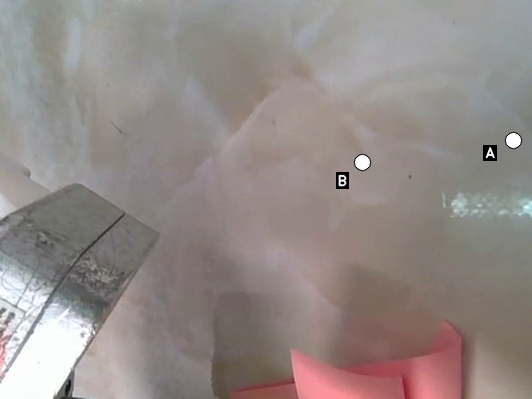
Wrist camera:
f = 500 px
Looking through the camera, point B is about 109 millimetres away.
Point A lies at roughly 86 millimetres from the camera.
